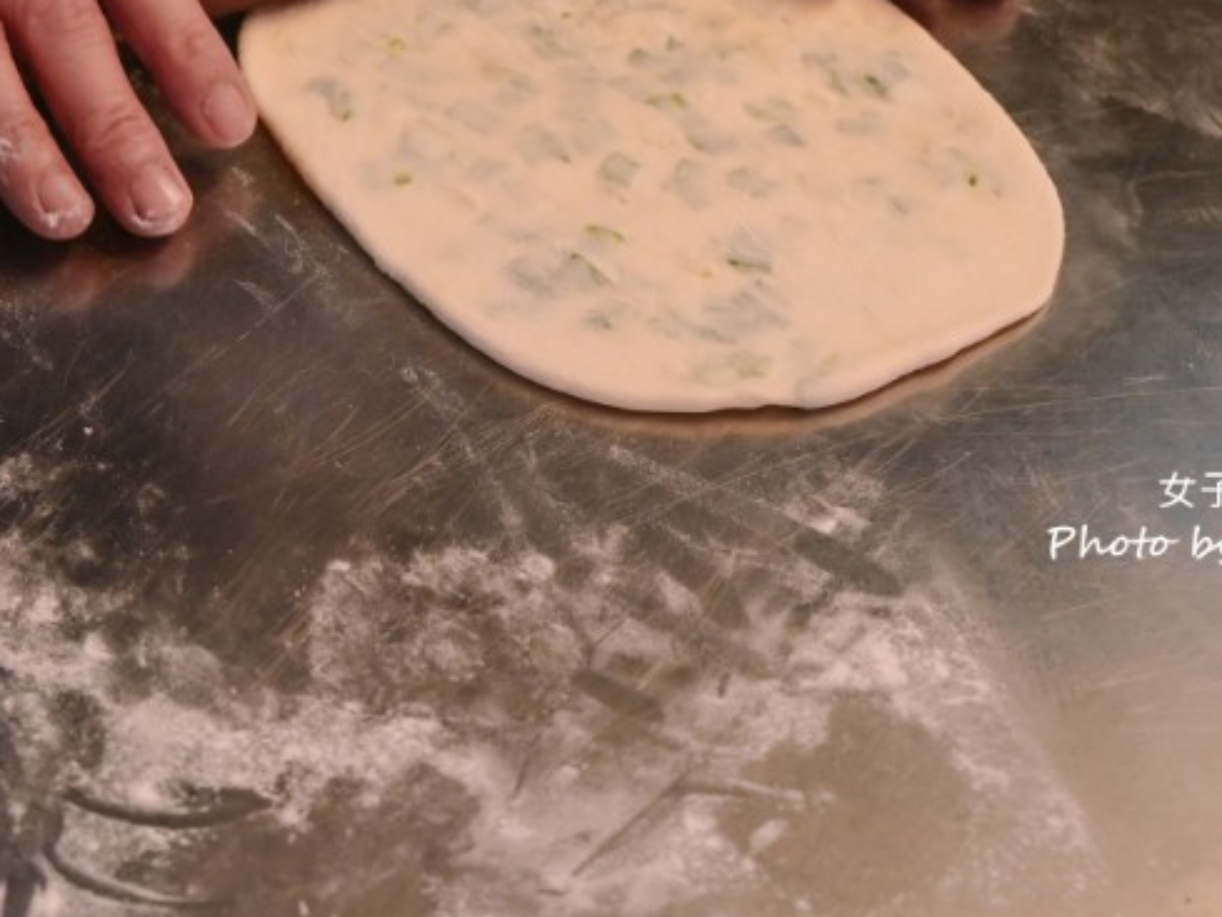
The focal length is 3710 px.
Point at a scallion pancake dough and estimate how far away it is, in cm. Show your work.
Pixel: (663, 161)
Edges: (243, 68), (1060, 248)
Size in pixels = √((1060 − 243)² + (248 − 68)²) = 837 px
True size ≈ 21.2 cm
Distance = focal length × true size ÷ size in pixels = 3710 × 21.2 ÷ 837 = 94.0 cm
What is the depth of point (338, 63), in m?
0.96
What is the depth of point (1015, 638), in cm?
82.6
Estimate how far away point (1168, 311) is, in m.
0.90
